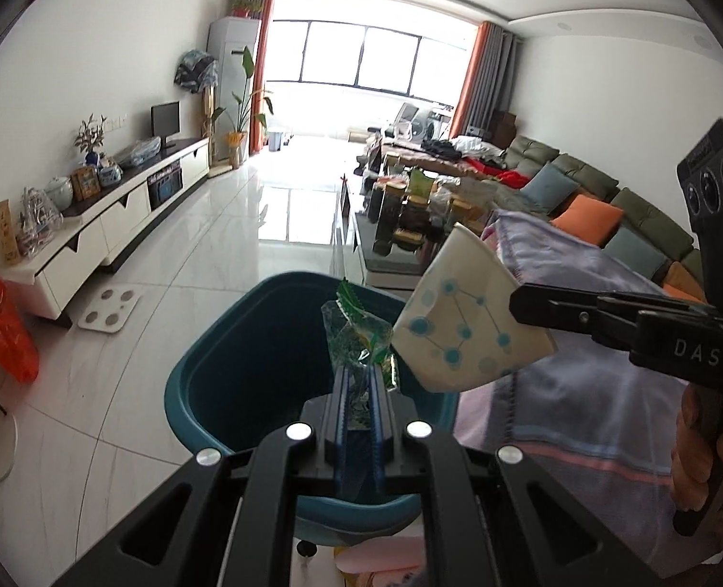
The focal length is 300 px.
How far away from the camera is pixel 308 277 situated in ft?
0.888

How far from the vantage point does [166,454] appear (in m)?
0.609

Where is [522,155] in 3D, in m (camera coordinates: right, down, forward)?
(1.537, -1.329, 2.294)

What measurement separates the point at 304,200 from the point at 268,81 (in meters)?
3.069

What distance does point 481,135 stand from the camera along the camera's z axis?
2873mm

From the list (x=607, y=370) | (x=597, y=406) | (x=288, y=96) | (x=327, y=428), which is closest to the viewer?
(x=327, y=428)

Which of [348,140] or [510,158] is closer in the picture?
[510,158]

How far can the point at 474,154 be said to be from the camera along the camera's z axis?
2.460m

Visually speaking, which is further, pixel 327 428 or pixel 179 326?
pixel 179 326

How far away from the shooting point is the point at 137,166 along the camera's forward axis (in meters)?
1.308

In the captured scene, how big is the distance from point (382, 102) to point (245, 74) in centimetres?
240.2

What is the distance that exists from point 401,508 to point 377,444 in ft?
0.310

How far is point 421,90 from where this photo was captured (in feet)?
12.425

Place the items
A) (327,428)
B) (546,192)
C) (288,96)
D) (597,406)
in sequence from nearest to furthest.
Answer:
(327,428) → (597,406) → (546,192) → (288,96)

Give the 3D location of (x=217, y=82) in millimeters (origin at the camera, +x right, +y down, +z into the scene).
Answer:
(-1324, -1962, 1956)

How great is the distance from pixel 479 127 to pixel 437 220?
287.0cm

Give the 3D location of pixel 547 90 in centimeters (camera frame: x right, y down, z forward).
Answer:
(199.9, -220.0, 212.9)

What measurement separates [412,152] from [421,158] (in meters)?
0.254

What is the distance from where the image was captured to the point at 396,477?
63 millimetres

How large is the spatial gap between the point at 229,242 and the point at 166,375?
0.928 meters

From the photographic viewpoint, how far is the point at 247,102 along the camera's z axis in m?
2.403

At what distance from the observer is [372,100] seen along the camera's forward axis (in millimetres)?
3862

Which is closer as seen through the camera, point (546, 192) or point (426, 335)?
point (426, 335)
